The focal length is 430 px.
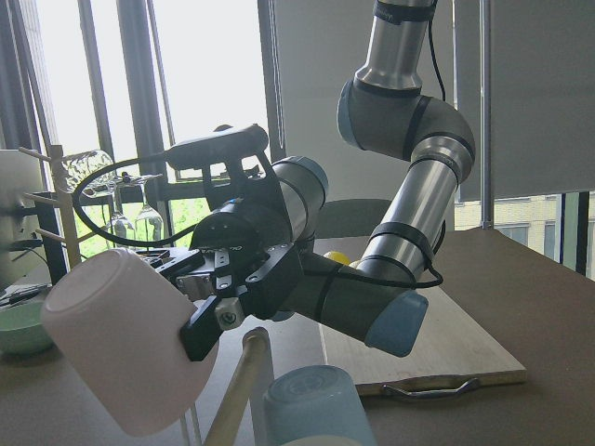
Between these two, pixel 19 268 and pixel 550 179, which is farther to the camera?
pixel 550 179

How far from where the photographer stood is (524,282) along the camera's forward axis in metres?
0.844

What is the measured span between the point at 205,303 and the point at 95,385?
0.075 m

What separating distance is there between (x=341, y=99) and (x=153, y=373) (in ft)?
1.722

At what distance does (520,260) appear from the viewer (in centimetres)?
98.4

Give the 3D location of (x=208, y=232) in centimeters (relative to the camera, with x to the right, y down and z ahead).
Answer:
(-6.9, 0.6, 33.6)

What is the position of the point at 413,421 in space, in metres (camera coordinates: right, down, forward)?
(0.124, 0.211, 0.465)

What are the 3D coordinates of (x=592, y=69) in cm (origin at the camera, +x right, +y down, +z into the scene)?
(158.3, -84.1, 230.7)

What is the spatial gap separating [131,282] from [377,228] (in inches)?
12.71

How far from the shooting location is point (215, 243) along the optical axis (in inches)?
13.06

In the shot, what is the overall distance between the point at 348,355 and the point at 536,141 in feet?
7.514

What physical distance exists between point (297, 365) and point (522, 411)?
0.278 m

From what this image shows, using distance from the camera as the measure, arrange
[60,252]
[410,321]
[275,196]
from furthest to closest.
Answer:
[60,252] → [410,321] → [275,196]

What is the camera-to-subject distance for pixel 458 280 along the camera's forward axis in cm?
88.5

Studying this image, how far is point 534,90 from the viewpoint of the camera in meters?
2.343

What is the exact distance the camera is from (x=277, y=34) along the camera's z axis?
217.5cm

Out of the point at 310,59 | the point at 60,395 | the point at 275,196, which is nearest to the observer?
the point at 275,196

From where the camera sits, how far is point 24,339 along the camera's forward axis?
26.58 inches

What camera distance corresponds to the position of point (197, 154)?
13.55 inches

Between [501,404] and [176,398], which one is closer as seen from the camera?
[176,398]

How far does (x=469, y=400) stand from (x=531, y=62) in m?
2.367

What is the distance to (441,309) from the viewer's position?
0.722m

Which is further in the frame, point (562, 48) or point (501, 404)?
point (562, 48)
